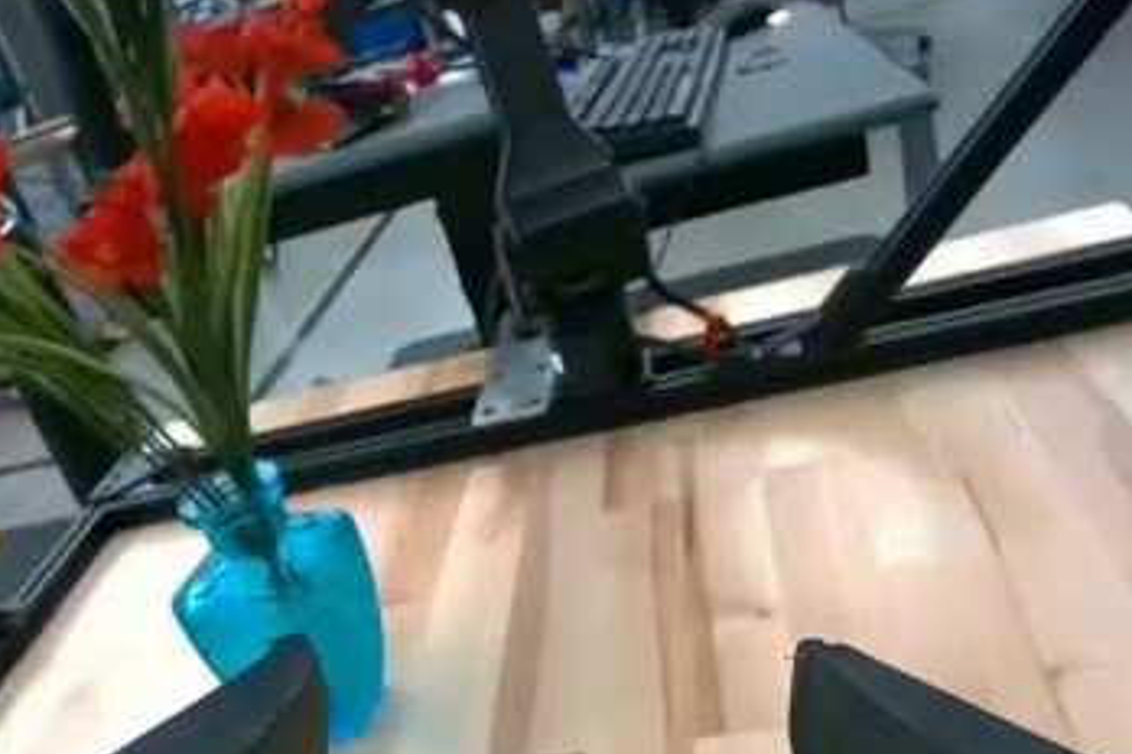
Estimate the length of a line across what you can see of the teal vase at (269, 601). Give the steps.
Real size ≈ 9.1 cm
Edge pixels: (174, 601), (378, 601)
Apparent size = 378 − 174 = 204 px
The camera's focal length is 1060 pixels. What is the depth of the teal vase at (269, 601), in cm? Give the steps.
Depth = focal length × real size / apparent size = 1060 × 9.1 / 204 = 47.3 cm
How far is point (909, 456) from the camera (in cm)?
54.2
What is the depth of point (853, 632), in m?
0.443
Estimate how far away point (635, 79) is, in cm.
108.1
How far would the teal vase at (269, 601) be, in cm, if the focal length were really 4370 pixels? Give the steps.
Depth = focal length × real size / apparent size = 4370 × 9.1 / 204 = 194.9 cm
